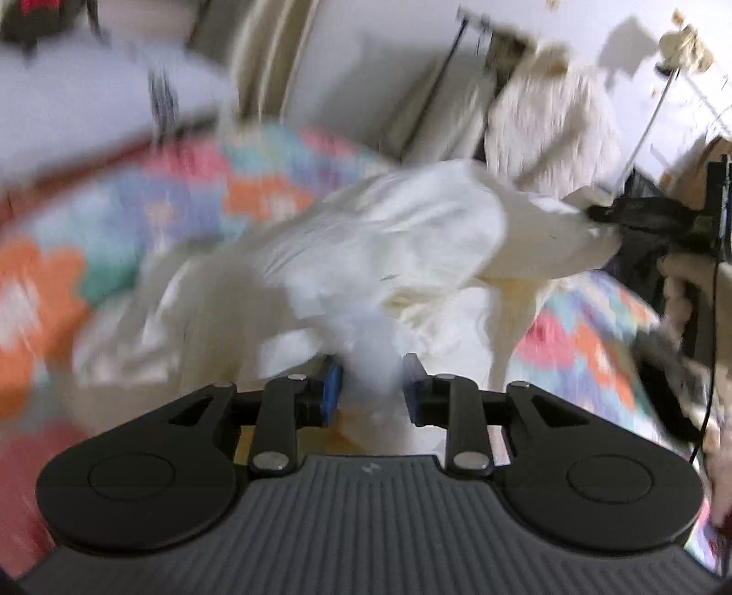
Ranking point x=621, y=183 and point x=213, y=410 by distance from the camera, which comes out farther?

point x=621, y=183

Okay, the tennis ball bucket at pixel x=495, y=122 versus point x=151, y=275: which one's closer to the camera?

not visible

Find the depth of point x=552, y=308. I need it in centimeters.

50.8 cm

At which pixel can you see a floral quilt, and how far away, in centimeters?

x=183, y=205, 36.3 cm

